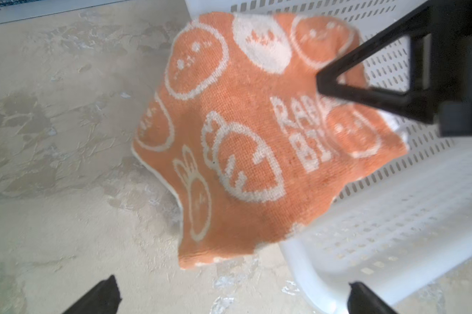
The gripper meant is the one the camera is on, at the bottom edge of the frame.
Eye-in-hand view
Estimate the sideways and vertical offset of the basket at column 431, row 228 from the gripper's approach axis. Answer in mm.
right: 154 millimetres and down: 37 millimetres
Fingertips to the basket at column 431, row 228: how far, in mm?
176 millimetres
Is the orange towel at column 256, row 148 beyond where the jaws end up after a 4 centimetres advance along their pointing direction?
yep
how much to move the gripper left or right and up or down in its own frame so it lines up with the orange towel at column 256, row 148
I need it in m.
right: 0.015 metres and up: 0.031 metres
